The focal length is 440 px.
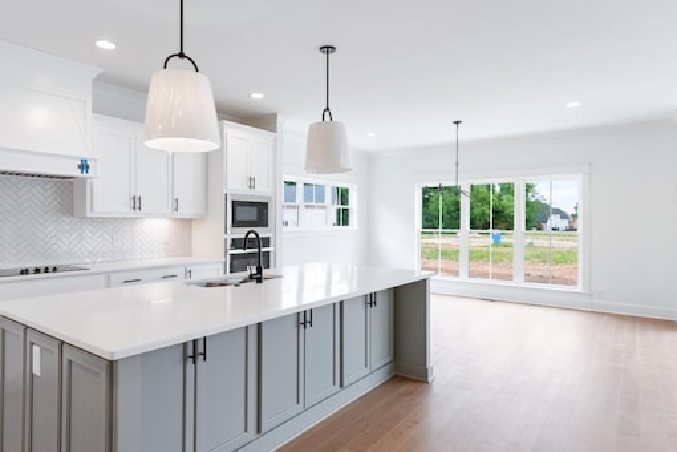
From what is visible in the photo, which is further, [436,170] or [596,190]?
[436,170]

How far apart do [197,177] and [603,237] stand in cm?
555

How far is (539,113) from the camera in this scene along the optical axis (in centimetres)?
548

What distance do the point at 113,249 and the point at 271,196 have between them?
1.88 meters

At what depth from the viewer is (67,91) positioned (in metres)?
3.51

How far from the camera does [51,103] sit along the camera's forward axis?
3.41m

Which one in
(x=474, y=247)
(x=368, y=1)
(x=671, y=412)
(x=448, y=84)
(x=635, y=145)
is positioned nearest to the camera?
(x=368, y=1)

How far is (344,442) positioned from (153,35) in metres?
3.02

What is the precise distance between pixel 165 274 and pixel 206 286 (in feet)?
4.92

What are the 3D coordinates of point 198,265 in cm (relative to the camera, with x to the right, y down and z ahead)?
(-145, 41, 450)

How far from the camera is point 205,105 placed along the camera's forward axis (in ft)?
7.09

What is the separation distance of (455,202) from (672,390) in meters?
4.47

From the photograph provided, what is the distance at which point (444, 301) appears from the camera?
712 centimetres

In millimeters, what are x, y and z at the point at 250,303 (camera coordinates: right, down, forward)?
(-462, 405, 2281)

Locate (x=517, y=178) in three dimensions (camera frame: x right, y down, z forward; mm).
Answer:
(2778, -736, 7014)

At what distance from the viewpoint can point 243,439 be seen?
2329mm

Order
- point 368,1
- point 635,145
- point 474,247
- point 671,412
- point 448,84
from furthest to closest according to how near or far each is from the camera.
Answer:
point 474,247, point 635,145, point 448,84, point 671,412, point 368,1

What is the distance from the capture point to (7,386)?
209 centimetres

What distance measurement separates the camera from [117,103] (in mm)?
4330

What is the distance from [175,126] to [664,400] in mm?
3849

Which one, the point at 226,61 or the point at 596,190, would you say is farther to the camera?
the point at 596,190

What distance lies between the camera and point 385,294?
147 inches
